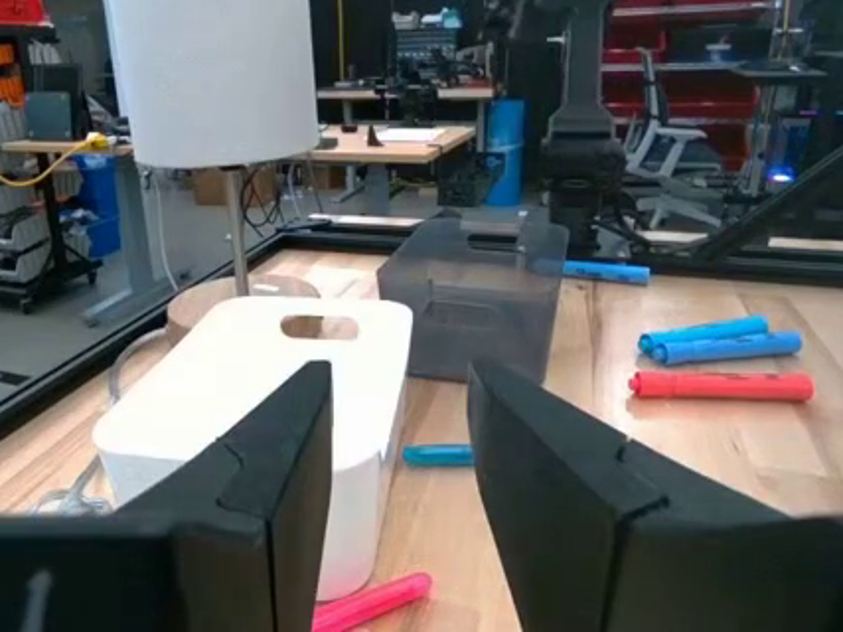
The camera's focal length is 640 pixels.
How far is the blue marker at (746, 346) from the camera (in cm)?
54.0
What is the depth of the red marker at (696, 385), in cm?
42.8
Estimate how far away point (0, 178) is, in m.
2.66
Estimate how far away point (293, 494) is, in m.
0.07
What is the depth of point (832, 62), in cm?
343.8
